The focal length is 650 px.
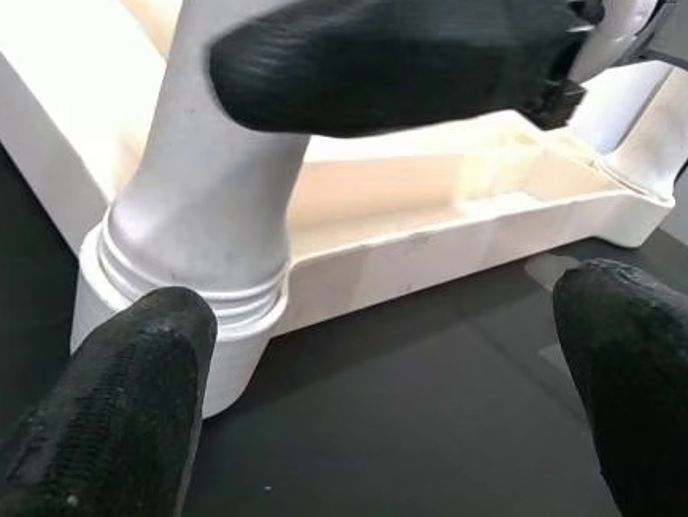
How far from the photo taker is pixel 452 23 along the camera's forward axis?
0.090 metres

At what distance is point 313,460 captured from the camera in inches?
9.01

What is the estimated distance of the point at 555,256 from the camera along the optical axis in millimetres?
429

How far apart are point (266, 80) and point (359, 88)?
1.3 cm

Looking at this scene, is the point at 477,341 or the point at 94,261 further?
the point at 477,341

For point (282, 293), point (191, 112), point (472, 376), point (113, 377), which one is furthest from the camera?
point (472, 376)

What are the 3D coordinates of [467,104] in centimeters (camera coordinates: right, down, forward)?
(1.9, -2.4, 9.9)

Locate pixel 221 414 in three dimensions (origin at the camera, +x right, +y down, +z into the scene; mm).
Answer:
(-43, 54, 229)

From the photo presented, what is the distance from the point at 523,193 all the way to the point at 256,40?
0.434 metres

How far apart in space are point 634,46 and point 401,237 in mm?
112

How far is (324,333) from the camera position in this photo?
0.283m

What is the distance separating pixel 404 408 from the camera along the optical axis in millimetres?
265

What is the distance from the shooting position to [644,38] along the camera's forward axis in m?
0.195

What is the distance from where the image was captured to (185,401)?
0.085 metres

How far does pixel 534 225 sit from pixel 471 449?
148 millimetres

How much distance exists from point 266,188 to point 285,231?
23 millimetres

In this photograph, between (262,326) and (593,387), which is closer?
(593,387)

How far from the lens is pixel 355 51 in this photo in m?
0.083

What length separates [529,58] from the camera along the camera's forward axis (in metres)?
0.102

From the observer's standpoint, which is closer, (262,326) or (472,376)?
(262,326)

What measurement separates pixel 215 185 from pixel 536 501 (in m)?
0.177

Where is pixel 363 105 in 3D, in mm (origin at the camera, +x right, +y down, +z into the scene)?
(3, -21, 88)

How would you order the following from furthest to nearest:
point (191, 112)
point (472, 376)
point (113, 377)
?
point (472, 376) > point (191, 112) > point (113, 377)
